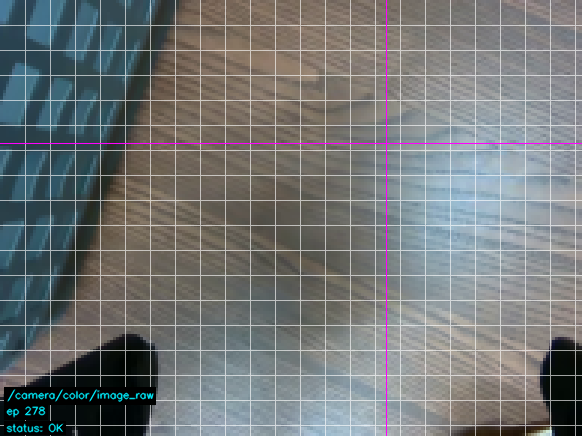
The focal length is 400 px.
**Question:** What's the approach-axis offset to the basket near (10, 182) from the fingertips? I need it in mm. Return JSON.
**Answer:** {"value_mm": 93}

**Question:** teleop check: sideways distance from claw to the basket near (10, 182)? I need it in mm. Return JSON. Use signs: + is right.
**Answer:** {"right_mm": -147}

